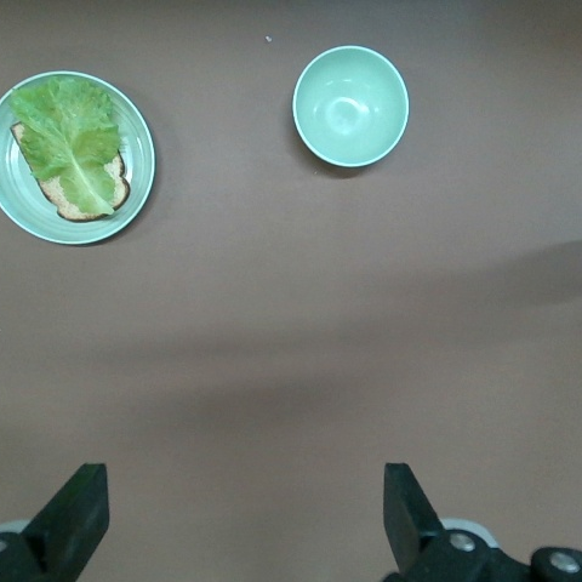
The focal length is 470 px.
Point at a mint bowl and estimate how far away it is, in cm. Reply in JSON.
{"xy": [352, 104], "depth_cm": 57.3}
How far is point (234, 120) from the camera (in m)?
0.581
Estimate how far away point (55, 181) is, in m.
0.550
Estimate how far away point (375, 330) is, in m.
0.625
